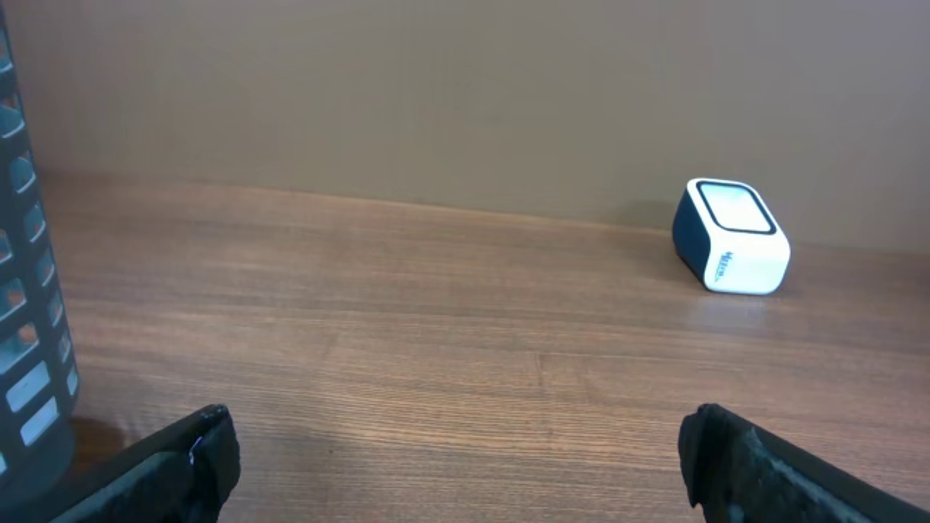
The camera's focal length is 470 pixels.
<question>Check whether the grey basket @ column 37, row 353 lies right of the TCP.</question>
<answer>no</answer>
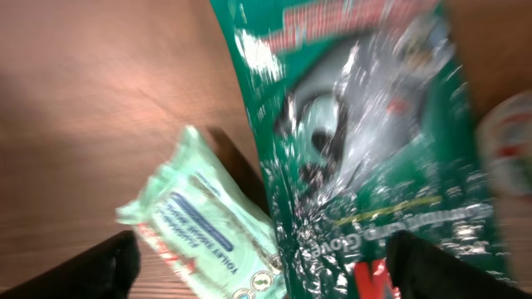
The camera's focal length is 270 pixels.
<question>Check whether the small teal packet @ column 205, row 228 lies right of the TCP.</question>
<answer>no</answer>
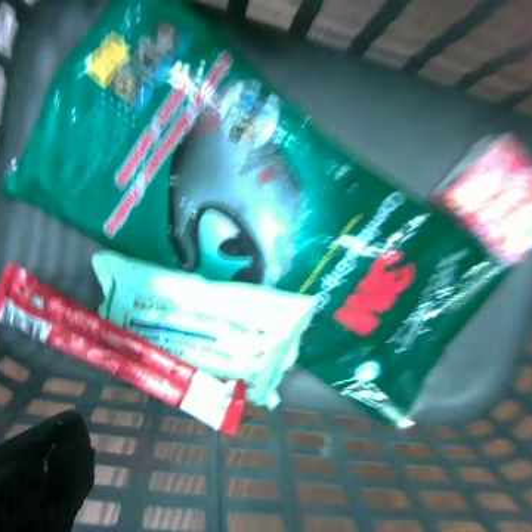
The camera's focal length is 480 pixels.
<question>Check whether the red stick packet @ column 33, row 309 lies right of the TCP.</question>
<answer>no</answer>
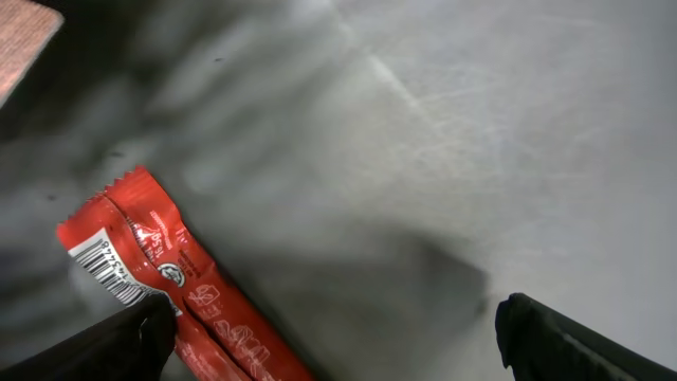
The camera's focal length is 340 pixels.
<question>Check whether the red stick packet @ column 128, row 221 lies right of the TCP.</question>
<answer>no</answer>
